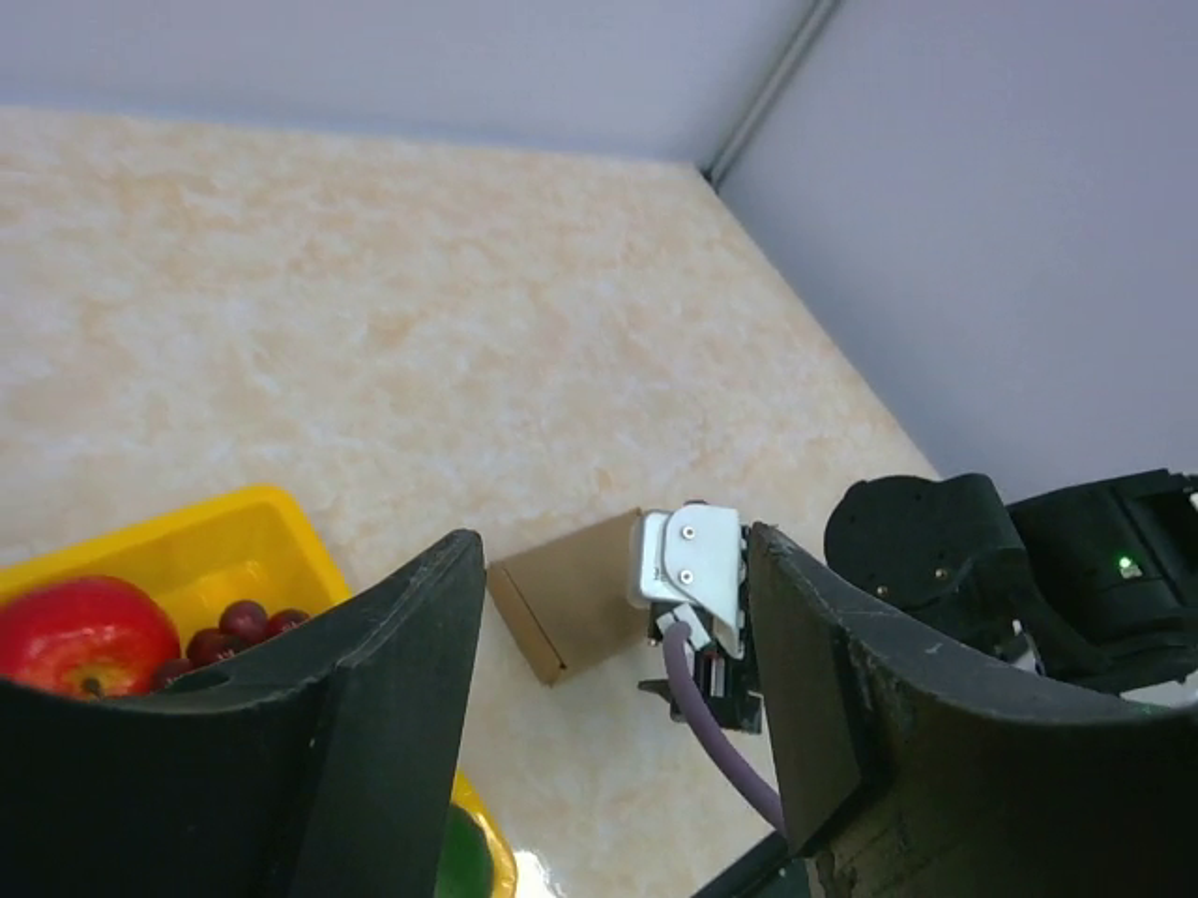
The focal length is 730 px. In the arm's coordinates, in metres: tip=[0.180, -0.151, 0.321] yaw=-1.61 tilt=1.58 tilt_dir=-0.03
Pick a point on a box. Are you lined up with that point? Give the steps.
Box: pixel (558, 593)
Spot straight below the gripper: (350, 855)
Error right in the picture ≈ 0.091 m
Error up in the picture ≈ 0.158 m
Picture right, in the arm's axes = (cos(yaw), sin(yaw)) = (cos(-1.61), sin(-1.61)) = (-0.039, -0.999)
Picture up, in the arm's axes = (-sin(yaw), cos(yaw)) = (0.999, -0.039)
Move = error right * picture right + error up * picture up = 0.091 * (-0.039, -0.999) + 0.158 * (0.999, -0.039) = (0.154, -0.097) m
New position = tip + move = (0.180, -0.151) + (0.154, -0.097) = (0.334, -0.248) m
Length of the move = sqrt(0.154^2 + (-0.097)^2) = 0.182 m
Lined up (within 0.02 m)? 0.182 >= 0.02, so no
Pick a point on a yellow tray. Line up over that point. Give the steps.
Yellow tray: pixel (248, 543)
Spot straight below the gripper: (350, 855)
Error right in the picture ≈ -0.096 m
Error up in the picture ≈ 0.141 m
Picture right, in the arm's axes = (cos(yaw), sin(yaw)) = (cos(-1.61), sin(-1.61)) = (-0.039, -0.999)
Picture up, in the arm's axes = (-sin(yaw), cos(yaw)) = (0.999, -0.039)
Move = error right * picture right + error up * picture up = -0.096 * (-0.039, -0.999) + 0.141 * (0.999, -0.039) = (0.145, 0.090) m
New position = tip + move = (0.180, -0.151) + (0.145, 0.090) = (0.325, -0.061) m
Length of the move = sqrt(0.145^2 + 0.090^2) = 0.171 m
Lined up before the move (within 0.02 m)? 0.171 >= 0.02, so no
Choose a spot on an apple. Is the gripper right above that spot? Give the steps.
Apple: pixel (88, 637)
Spot straight below the gripper: (350, 855)
Error right in the picture ≈ -0.133 m
Error up in the picture ≈ 0.051 m
Picture right, in the arm's axes = (cos(yaw), sin(yaw)) = (cos(-1.61), sin(-1.61)) = (-0.039, -0.999)
Picture up, in the arm's axes = (-sin(yaw), cos(yaw)) = (0.999, -0.039)
Move = error right * picture right + error up * picture up = -0.133 * (-0.039, -0.999) + 0.051 * (0.999, -0.039) = (0.056, 0.131) m
New position = tip + move = (0.180, -0.151) + (0.056, 0.131) = (0.236, -0.020) m
Length of the move = sqrt(0.056^2 + 0.131^2) = 0.142 m
Lined up (within 0.02 m)? 0.142 >= 0.02, so no
